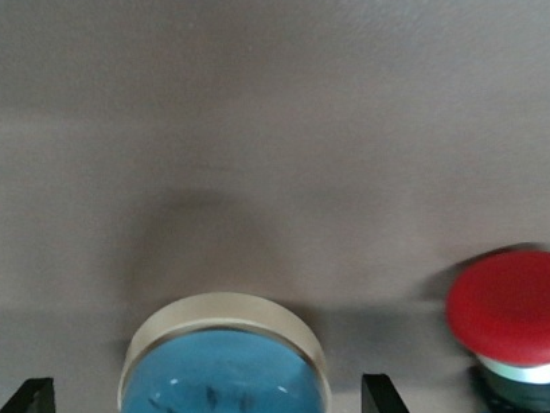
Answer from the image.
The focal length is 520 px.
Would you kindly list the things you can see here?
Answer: Round blue object with beige rim, red-topped button, black gripper fingertips
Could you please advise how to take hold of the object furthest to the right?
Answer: Hold it gently by its sides and avoid pressing down on its top.
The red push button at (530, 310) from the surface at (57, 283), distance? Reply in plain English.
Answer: From the red push button at (530, 310) to the surface at (57, 283) it is 12.7 centimeters.
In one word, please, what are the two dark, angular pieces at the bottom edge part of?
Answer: Gripper
